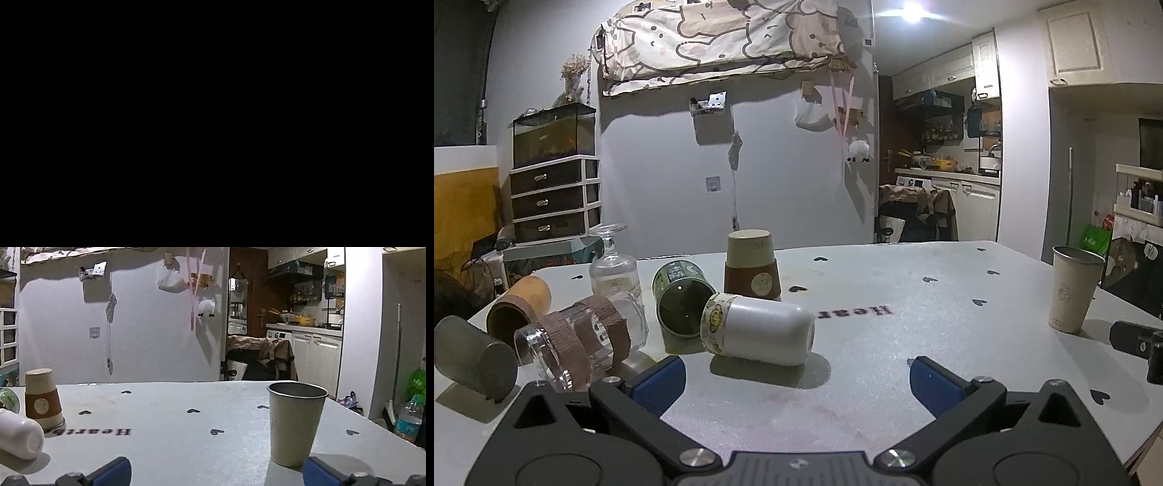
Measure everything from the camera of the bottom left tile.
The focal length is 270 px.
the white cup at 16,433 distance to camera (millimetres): 291
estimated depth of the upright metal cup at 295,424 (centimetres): 33.0
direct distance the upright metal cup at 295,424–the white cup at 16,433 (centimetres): 37.8
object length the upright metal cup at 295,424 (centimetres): 12.2
